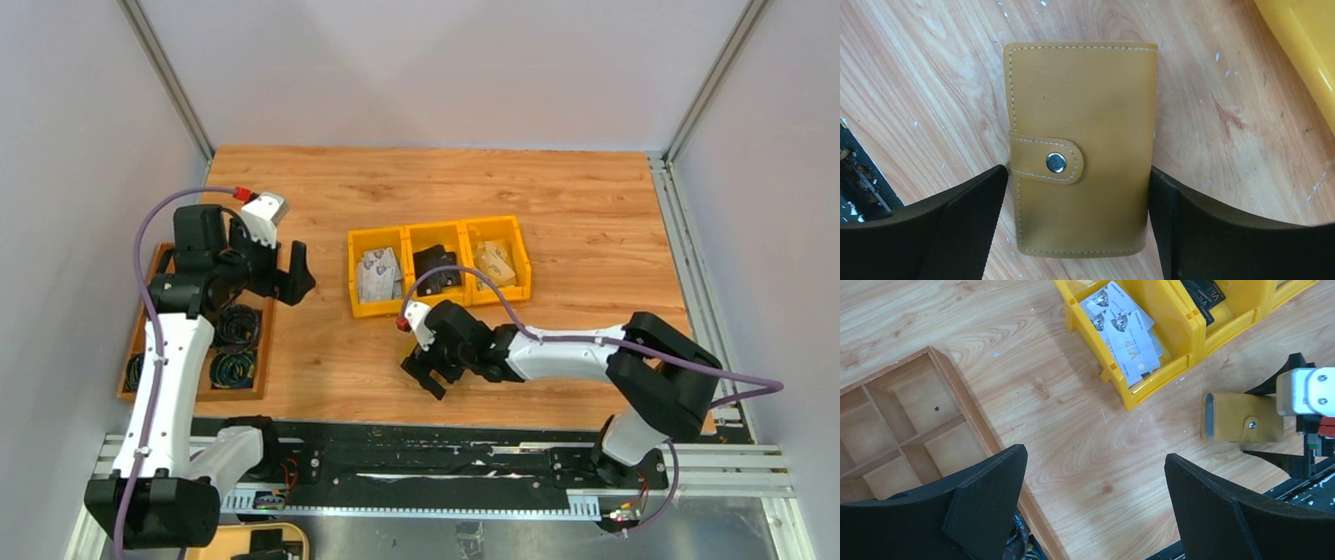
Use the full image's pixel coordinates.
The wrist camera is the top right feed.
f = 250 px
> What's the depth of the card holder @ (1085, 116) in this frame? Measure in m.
Its depth is about 0.111m.
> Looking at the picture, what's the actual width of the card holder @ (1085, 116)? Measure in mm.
Looks like 67mm.
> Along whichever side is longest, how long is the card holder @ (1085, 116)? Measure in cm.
I'd guess 10.3cm.
